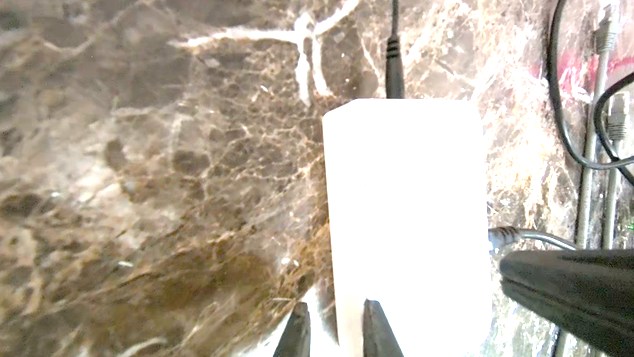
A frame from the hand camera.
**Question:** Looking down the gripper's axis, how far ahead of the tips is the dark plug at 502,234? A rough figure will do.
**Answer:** 3in

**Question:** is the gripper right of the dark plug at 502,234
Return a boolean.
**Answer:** False

